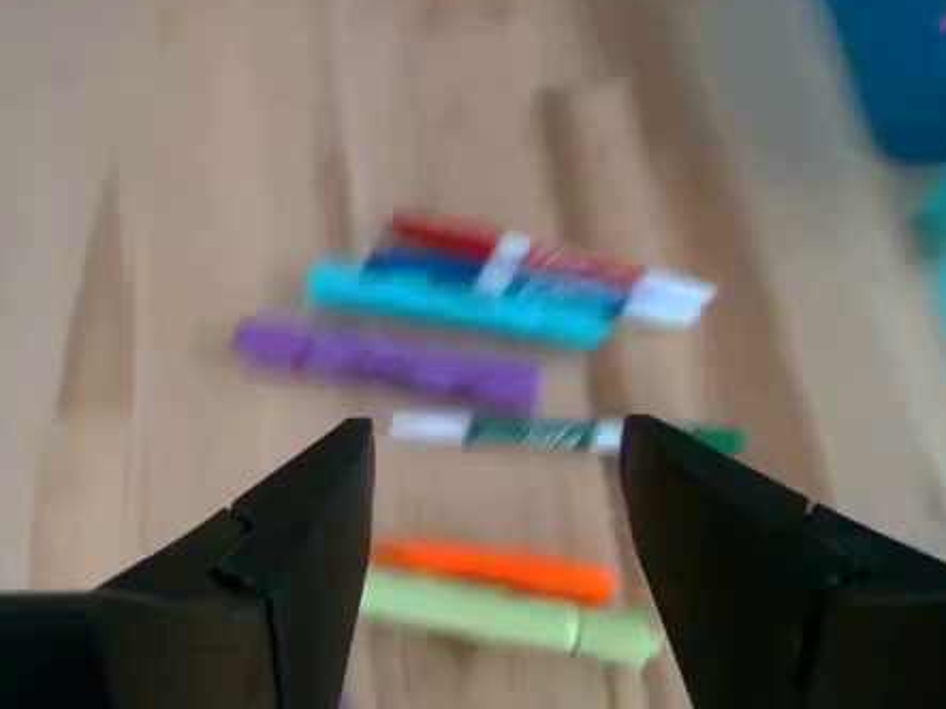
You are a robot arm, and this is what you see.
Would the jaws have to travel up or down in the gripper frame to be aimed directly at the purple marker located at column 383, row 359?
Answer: down
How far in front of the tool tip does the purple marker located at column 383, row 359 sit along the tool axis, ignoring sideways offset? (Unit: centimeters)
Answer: approx. 15.2 centimetres
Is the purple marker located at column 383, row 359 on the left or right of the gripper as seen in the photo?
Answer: left
